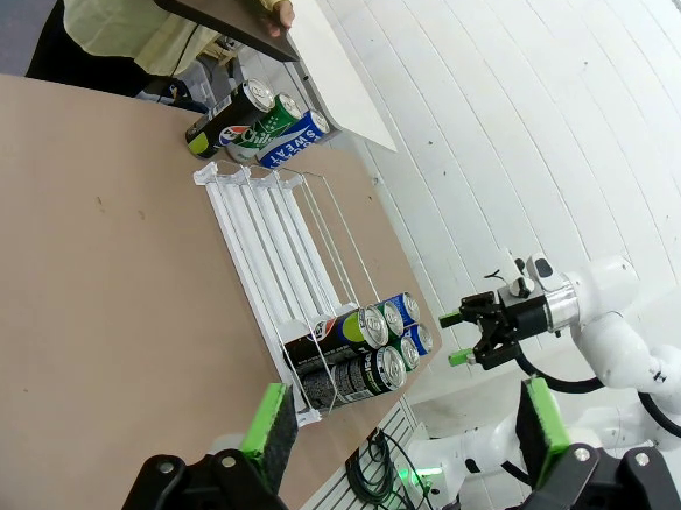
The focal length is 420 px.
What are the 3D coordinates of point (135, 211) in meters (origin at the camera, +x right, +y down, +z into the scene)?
(-0.239, -0.051, 0.454)

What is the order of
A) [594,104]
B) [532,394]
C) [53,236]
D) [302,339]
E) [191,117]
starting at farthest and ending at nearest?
[594,104] > [191,117] > [302,339] > [53,236] > [532,394]

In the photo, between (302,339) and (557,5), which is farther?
(557,5)

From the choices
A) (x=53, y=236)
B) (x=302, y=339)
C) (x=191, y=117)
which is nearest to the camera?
(x=53, y=236)

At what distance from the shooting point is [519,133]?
1.772m

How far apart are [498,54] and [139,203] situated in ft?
6.169

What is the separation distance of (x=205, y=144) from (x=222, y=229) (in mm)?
126

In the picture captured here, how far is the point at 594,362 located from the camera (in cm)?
57.9

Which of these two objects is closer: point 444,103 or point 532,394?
point 532,394

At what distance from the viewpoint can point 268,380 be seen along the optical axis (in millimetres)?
527

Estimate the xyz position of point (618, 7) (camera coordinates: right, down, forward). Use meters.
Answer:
(1.333, -1.197, 1.464)

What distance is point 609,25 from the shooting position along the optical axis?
4.935 ft

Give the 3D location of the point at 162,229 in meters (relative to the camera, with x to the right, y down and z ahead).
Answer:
(-0.214, -0.030, 0.479)

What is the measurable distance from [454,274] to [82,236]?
1.784m

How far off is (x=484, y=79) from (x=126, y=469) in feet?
6.663

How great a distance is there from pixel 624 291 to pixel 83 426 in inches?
28.95

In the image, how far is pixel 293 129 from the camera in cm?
68.0

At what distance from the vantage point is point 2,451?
0.746ft

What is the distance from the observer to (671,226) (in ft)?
4.795

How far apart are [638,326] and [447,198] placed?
109.5 cm

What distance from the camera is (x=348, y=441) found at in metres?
0.606

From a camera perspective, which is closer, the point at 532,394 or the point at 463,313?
the point at 532,394

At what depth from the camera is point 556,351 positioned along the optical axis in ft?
5.725
